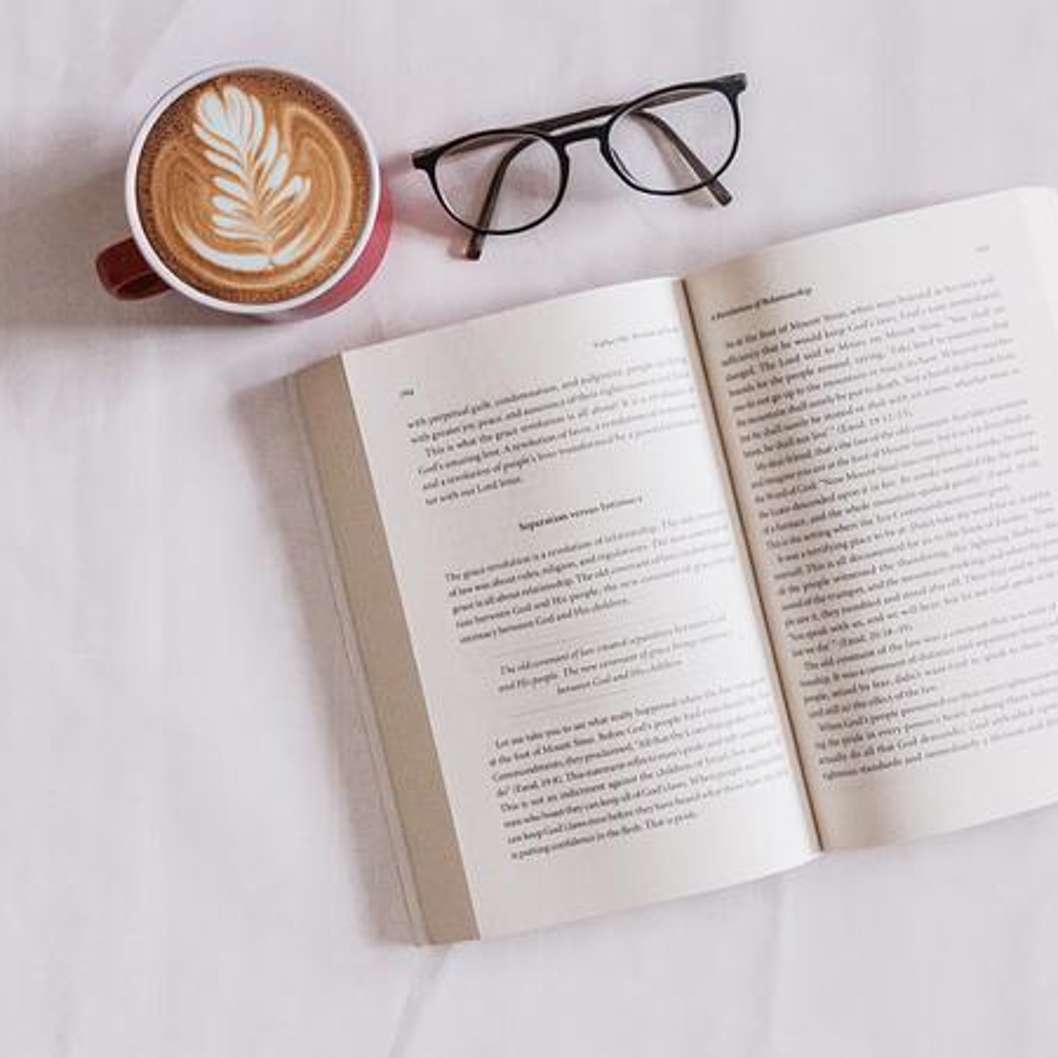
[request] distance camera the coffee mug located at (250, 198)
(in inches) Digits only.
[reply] 34.1
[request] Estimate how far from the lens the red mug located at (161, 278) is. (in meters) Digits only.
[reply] 0.869
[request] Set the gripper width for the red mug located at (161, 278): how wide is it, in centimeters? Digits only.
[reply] 8.7
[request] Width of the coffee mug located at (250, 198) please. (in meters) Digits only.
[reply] 0.088
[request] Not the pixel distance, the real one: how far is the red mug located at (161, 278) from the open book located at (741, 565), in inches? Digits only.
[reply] 9.0
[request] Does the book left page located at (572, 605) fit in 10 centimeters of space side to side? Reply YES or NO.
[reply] NO.
